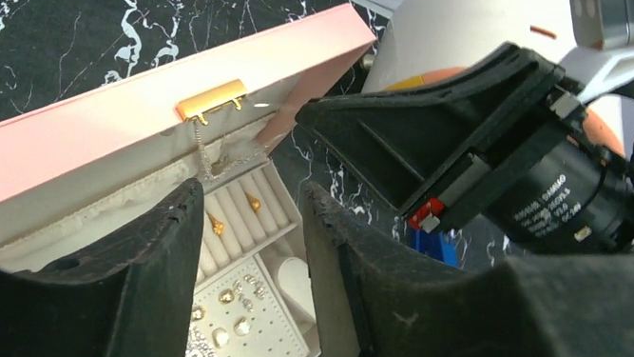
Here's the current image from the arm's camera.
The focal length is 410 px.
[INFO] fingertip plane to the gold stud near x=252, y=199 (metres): 0.11
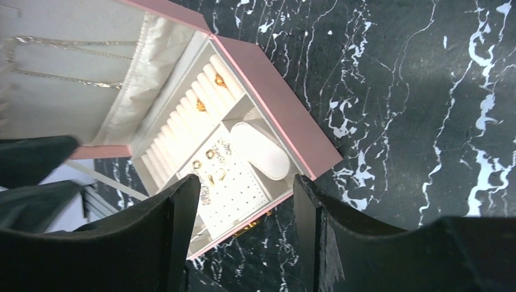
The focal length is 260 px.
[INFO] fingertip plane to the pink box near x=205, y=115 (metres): 0.14
